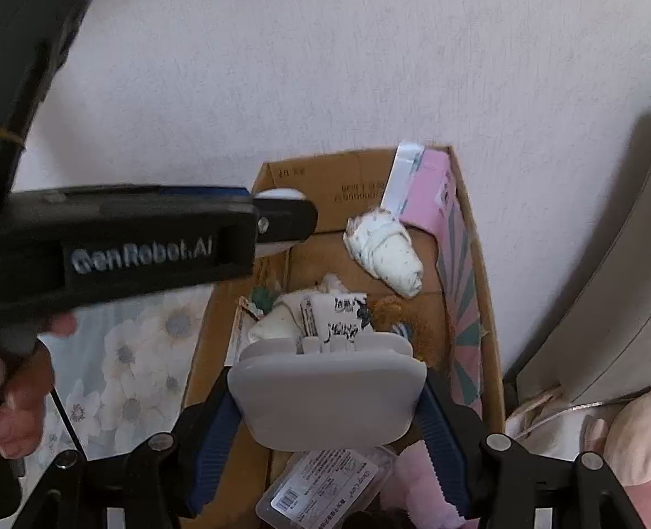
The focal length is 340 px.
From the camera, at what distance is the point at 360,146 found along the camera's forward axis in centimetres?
30.1

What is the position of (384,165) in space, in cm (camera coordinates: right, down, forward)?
(5.3, -9.1, 30.2)

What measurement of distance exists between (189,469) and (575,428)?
54.6 centimetres

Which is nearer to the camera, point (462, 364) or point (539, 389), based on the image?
point (462, 364)

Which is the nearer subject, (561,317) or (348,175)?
(348,175)

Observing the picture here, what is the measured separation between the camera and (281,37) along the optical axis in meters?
0.230

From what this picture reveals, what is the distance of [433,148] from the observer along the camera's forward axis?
0.282 meters

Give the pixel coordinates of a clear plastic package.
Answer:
[321, 492]

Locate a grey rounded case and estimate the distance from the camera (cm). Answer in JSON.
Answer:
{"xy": [326, 397], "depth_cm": 10.2}

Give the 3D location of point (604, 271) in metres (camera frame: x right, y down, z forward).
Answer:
(0.325, 0.003, 0.301)

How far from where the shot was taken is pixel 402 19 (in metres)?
0.205

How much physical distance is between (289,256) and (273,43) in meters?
0.209

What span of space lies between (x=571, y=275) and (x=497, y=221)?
0.167m

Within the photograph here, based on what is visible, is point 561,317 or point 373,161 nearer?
point 373,161

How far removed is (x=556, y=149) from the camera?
0.849ft

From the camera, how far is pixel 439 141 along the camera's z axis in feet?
0.930

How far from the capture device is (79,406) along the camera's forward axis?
0.297 meters

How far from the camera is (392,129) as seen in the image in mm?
283

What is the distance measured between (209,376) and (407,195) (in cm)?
23.5
